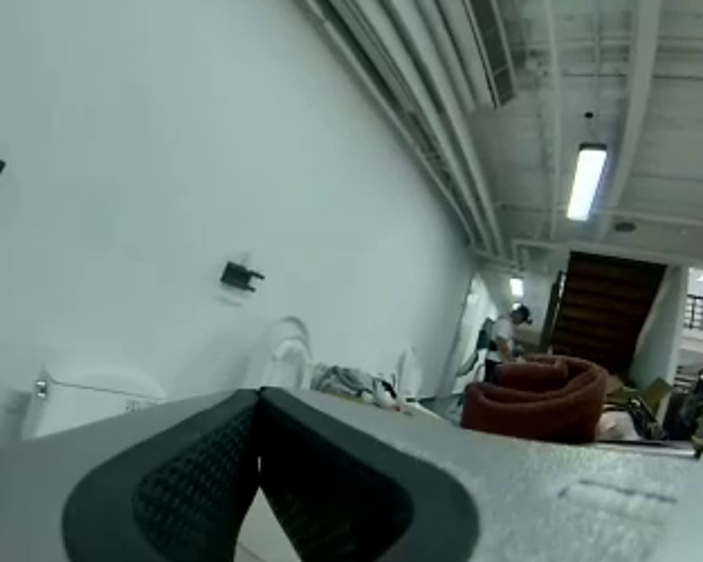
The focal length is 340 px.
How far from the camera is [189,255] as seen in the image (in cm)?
126.3

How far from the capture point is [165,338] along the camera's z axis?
1.256 meters

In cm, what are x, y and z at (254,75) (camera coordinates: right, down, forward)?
(-40.5, -93.3, 130.7)

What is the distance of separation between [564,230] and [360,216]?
270.6 centimetres

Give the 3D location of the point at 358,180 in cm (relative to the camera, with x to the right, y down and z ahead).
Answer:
(5.9, -64.6, 217.1)

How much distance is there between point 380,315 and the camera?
2.824 meters

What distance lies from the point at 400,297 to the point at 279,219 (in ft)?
5.584

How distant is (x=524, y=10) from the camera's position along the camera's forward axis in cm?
151.4

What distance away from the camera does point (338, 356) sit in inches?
94.12

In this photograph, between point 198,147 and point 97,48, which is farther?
point 198,147

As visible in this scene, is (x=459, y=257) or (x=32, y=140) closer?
(x=32, y=140)

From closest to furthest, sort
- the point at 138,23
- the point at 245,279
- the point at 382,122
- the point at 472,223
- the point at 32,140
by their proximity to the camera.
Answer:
the point at 32,140 < the point at 138,23 < the point at 245,279 < the point at 382,122 < the point at 472,223

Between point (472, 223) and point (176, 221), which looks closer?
point (176, 221)

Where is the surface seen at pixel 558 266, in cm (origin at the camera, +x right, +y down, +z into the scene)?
(289.8, -12.0, 467.2)

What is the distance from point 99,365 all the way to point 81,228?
46.3cm

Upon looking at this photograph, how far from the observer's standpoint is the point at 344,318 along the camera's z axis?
2.359 meters

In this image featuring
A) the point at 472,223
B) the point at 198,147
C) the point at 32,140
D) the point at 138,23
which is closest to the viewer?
the point at 32,140

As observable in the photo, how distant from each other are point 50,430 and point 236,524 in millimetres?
982

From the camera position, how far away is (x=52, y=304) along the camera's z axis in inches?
33.29

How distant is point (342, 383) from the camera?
204.4 cm

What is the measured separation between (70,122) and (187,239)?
633mm

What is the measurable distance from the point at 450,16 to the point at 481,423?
1990 mm

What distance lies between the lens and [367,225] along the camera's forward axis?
93.42 inches
